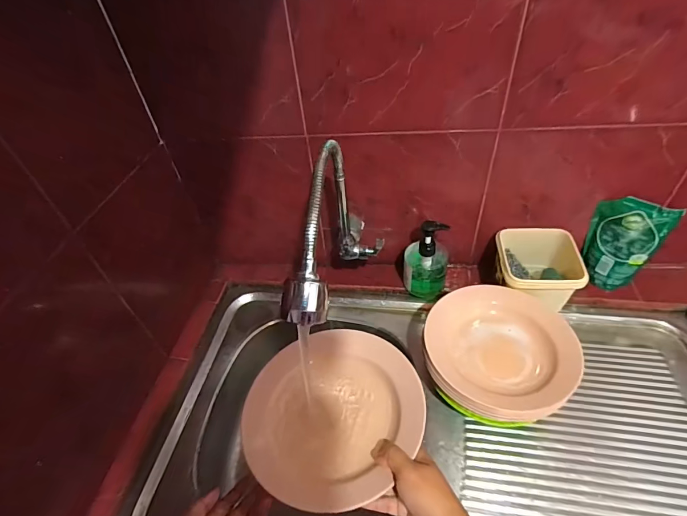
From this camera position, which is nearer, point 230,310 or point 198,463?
point 198,463

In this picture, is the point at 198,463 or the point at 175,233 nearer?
the point at 198,463

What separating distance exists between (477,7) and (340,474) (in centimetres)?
58.1

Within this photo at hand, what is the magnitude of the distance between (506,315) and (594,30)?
40.9cm

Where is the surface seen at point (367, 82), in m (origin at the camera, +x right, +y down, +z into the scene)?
(0.034, -0.248, 0.534)

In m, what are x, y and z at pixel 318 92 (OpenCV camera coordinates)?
(-0.037, -0.242, 0.552)

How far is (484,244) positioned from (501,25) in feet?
1.23

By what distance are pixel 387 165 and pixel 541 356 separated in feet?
1.25

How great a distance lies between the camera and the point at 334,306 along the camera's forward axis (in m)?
0.75

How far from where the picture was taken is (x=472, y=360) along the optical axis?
0.58 m

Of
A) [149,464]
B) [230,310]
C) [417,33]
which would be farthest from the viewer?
[230,310]

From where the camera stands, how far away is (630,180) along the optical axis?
603 millimetres

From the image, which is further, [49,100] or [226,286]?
[226,286]

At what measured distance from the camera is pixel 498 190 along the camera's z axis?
641mm

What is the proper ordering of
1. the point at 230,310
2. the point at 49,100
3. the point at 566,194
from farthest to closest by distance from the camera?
the point at 230,310, the point at 566,194, the point at 49,100

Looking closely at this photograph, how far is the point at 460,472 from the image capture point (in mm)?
528

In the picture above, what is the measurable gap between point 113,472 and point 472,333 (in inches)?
22.42

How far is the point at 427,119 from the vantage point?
0.57m

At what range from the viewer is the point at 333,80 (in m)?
0.54

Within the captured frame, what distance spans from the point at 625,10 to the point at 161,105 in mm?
644

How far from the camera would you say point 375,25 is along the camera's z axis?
48.8 centimetres

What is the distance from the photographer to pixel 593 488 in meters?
0.51

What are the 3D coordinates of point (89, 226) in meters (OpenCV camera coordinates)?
(-0.342, -0.043, 0.510)
